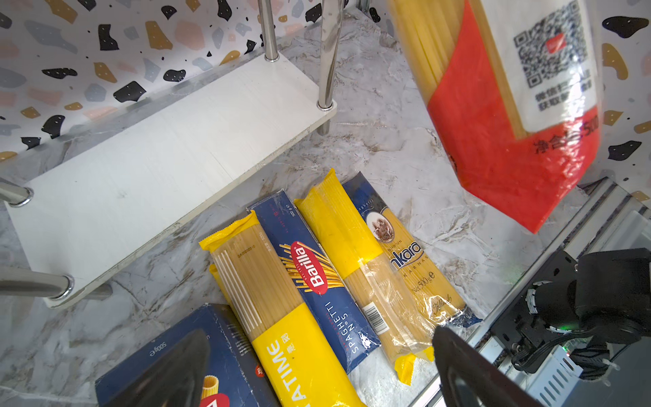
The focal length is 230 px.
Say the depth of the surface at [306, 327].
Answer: 0.295 m
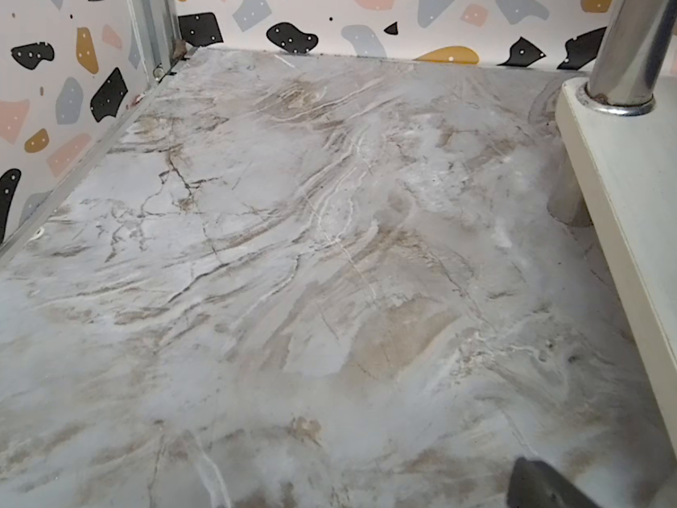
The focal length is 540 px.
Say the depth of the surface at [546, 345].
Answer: 0.256 m
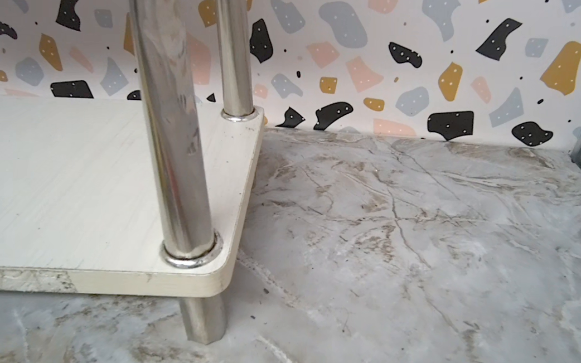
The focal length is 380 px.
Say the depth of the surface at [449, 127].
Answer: 0.477 m
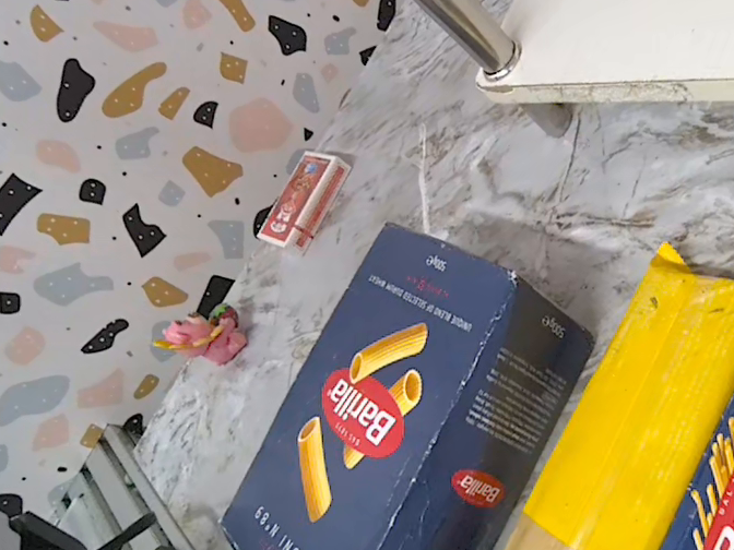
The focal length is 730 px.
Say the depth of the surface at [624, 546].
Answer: 0.307 m
